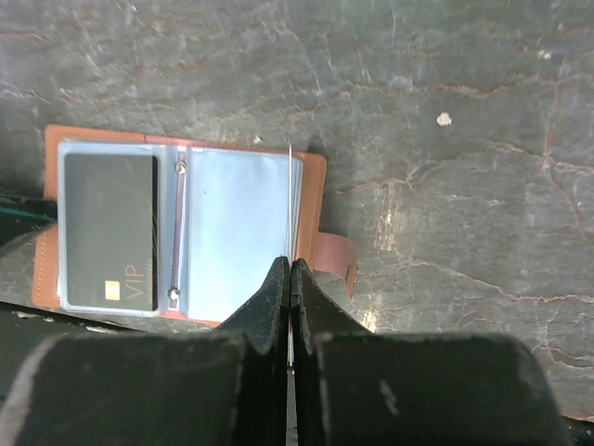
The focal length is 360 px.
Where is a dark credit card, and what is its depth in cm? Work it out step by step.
Location: (109, 190)
Edge pixels: (110, 154), (110, 308)
Size in the image = 308 − 154 = 154 px
Real size ≈ 8.6 cm
Distance = focal length × real size / size in the image = 360 × 8.6 / 154 = 20.1 cm
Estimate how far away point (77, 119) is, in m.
0.204
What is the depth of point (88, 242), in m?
0.201
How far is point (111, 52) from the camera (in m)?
0.197
